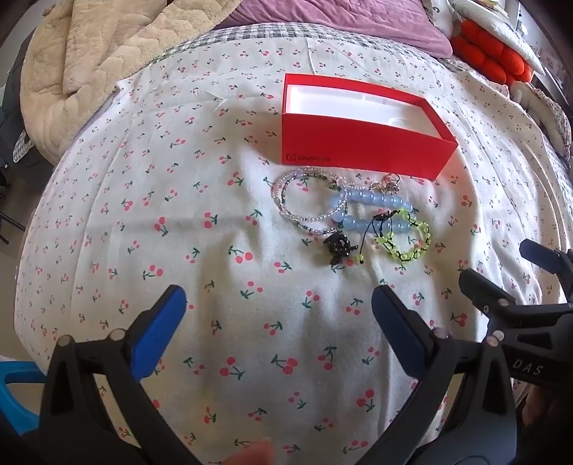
viewer distance to the small black charm:
6.4 inches
camera range to the open red box seen at <362, 146>:
7.1 inches
